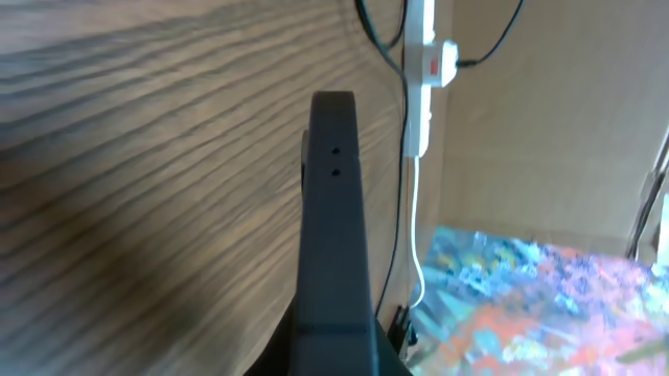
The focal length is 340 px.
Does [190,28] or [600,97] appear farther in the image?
[600,97]

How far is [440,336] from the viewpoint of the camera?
3.796ft

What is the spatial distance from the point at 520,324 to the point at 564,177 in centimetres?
48.9

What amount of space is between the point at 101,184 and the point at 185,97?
1.88 inches

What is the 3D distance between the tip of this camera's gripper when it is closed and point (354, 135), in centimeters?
5.0

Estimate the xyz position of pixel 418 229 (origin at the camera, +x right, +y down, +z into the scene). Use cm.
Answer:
(16.8, 8.2, 68.7)

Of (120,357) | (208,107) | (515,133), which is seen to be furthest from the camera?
(515,133)

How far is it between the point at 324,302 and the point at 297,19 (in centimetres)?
18.7

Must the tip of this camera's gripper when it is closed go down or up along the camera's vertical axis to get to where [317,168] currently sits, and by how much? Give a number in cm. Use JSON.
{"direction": "up", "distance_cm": 3.9}

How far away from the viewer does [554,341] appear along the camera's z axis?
0.983 meters

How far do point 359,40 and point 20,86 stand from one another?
24.8 centimetres

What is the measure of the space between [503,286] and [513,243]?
152 mm

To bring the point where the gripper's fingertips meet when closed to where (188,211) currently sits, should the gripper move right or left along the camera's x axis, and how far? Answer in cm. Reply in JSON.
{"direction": "left", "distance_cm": 6.4}

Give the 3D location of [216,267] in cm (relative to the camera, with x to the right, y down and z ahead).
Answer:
(-5.9, 4.0, 17.0)

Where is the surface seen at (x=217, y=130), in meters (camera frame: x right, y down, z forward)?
(-0.055, -0.027, 0.159)

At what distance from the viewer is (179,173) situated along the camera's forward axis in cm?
14.2

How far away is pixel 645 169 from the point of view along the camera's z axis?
0.710 m

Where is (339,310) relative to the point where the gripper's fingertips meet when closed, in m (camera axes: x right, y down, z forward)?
(0.002, -0.009, -0.027)

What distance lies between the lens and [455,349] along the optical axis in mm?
1154

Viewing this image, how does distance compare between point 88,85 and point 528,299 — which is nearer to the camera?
point 88,85

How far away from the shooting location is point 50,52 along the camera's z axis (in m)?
0.097

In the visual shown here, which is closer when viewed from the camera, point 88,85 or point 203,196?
point 88,85

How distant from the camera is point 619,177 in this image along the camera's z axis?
0.734m

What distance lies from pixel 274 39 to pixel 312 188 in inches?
5.22

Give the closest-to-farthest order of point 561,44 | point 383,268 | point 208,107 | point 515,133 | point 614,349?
point 208,107 → point 383,268 → point 561,44 → point 515,133 → point 614,349

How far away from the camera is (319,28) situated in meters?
0.230

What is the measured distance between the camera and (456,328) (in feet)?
3.655
